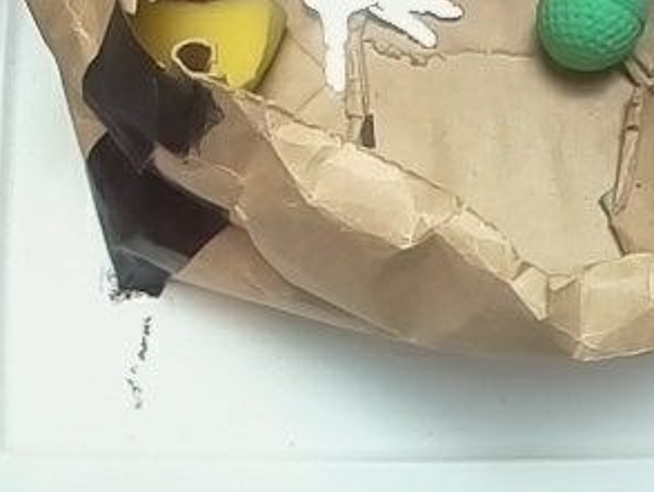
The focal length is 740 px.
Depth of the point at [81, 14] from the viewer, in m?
Approximately 0.206 meters

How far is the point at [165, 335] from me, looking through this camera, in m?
Approximately 0.296 meters

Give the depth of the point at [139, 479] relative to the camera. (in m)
Approximately 0.286 meters

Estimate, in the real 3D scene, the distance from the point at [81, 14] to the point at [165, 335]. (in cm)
Approximately 13.3 centimeters

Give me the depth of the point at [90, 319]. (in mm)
Approximately 300 millimeters

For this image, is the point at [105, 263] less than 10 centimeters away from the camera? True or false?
False

